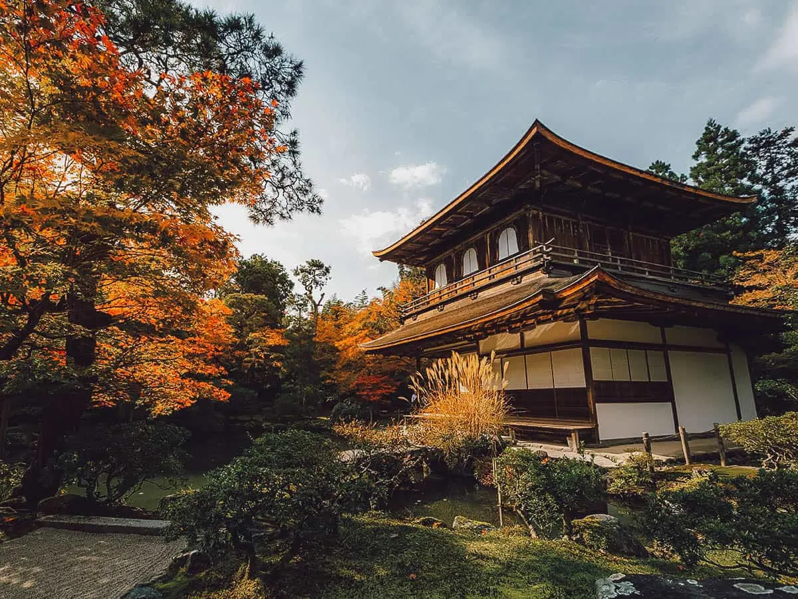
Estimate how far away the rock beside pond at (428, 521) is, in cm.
376.0
